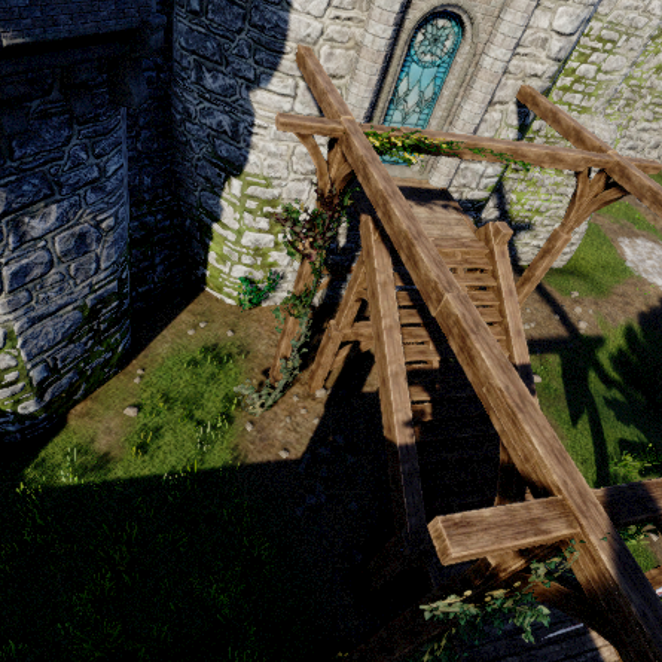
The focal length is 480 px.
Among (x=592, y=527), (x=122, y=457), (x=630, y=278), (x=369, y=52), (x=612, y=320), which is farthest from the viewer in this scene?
(x=630, y=278)

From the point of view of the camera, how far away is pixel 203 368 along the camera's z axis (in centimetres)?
1307

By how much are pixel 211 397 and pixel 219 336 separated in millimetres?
2109

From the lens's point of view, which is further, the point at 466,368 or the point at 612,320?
the point at 612,320

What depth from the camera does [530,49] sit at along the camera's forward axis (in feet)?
35.5

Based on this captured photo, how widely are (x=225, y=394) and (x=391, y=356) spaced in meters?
5.38

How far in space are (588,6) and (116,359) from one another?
13.9m

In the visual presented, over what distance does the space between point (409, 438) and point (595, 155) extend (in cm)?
656

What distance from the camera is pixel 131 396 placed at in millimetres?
11956

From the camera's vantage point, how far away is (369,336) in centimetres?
1216

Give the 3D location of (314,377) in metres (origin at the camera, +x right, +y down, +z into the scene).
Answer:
(-0.47, 1.19, 12.96)

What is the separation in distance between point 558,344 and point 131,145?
1446 centimetres

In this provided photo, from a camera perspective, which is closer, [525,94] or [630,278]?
[525,94]

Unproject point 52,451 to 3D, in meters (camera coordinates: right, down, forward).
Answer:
(-6.19, 2.64, 10.59)

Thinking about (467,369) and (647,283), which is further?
(647,283)

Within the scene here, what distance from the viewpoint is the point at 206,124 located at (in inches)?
446

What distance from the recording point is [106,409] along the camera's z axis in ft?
37.9

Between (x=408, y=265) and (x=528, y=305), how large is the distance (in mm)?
13123

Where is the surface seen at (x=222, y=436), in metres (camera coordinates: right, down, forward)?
(-2.71, 2.56, 11.92)

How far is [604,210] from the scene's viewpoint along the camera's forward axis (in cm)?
2394

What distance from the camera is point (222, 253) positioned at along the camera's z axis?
13.7m

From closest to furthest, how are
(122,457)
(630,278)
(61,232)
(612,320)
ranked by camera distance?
(61,232) → (122,457) → (612,320) → (630,278)

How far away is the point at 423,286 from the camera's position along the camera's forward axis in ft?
17.5
